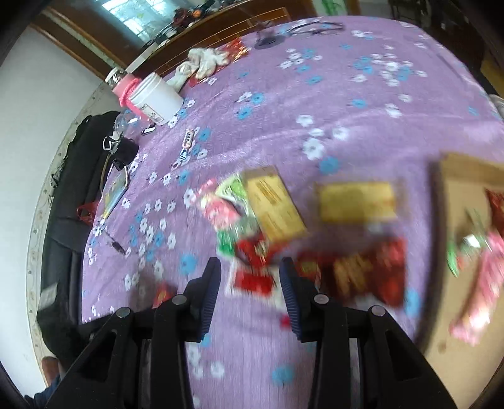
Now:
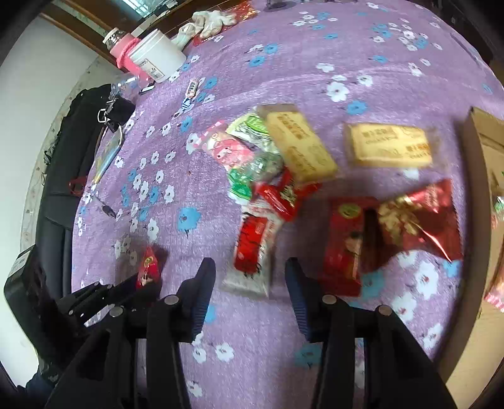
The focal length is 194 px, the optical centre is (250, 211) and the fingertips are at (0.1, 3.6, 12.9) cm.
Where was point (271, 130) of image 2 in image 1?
[250, 197]
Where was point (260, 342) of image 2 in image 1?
[244, 363]
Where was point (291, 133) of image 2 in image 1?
[266, 199]
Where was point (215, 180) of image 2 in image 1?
[208, 234]
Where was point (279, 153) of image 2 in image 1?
[256, 217]
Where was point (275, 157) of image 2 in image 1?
[252, 221]
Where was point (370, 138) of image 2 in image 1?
[335, 199]
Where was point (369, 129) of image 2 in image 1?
[336, 190]
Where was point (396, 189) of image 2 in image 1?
[357, 244]
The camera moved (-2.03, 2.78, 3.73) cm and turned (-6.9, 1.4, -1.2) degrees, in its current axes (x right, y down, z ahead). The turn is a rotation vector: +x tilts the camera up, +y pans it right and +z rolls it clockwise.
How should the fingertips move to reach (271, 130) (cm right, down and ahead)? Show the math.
In image 1: (250, 197)
Lens distortion: too large to triangulate
Depth by eye ≈ 13.9 cm
Right of the camera ≈ 1.6 cm
Down from the camera ≈ -6.3 cm
From the fingertips = (right, down, depth) - fingertips = (1.6, -6.3, 13.9) - (0.1, 3.6, 12.9) = (1.5, -9.9, 1.0) cm
Between the fingers? no
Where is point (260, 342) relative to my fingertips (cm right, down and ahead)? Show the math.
In image 1: (244, 363)
Lens distortion: too large to triangulate
Depth by eye ≈ 12.7 cm
Right of the camera ≈ 0.7 cm
Down from the camera ≈ 10.3 cm
From the fingertips = (right, down, depth) - fingertips = (0.7, 10.3, 12.7) - (0.1, 3.6, 12.9) = (0.6, 6.7, -0.2) cm
Between the fingers? no
